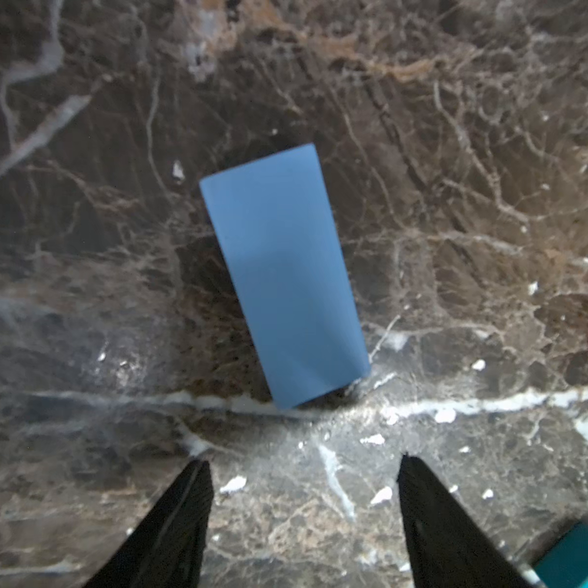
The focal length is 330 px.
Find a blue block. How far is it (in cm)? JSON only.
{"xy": [267, 199], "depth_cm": 8.0}
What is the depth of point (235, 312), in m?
0.098
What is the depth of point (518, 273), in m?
0.113
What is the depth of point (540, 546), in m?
0.141
